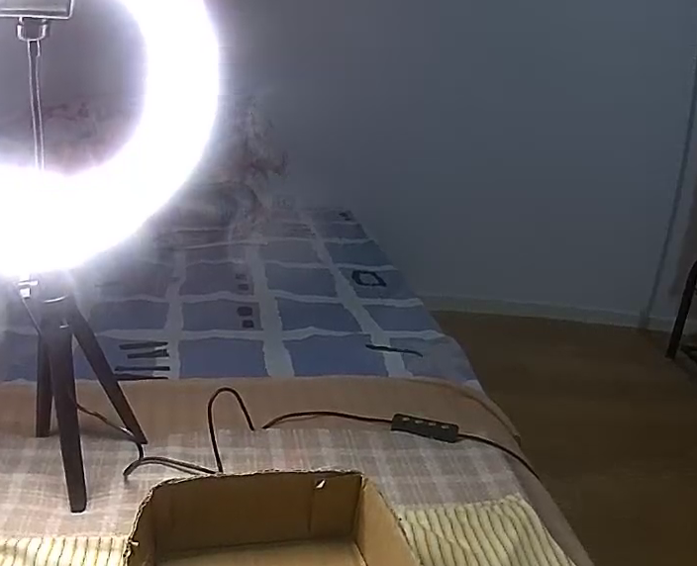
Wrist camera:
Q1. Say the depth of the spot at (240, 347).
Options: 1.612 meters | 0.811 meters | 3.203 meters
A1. 0.811 meters

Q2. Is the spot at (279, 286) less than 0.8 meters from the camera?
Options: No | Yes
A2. No

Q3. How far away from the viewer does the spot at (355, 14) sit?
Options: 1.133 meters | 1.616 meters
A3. 1.616 meters

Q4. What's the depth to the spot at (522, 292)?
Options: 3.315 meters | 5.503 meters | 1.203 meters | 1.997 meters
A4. 1.997 meters

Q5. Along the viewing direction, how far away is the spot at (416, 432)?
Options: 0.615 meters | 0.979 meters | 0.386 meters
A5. 0.615 meters

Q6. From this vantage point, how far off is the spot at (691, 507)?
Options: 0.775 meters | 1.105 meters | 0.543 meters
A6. 1.105 meters

